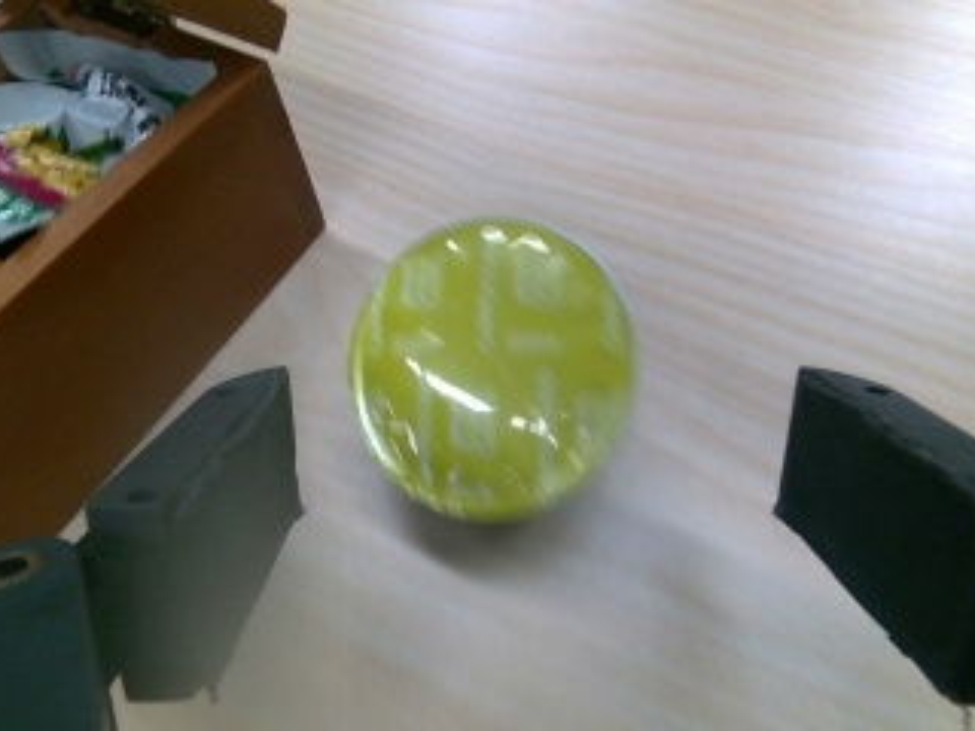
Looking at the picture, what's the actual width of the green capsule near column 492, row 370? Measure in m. About 0.051 meters.
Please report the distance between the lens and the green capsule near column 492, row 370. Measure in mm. About 111 millimeters.
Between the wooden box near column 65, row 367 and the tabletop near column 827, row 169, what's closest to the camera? The wooden box.
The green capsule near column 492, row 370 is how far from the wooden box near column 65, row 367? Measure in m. About 0.080 meters.
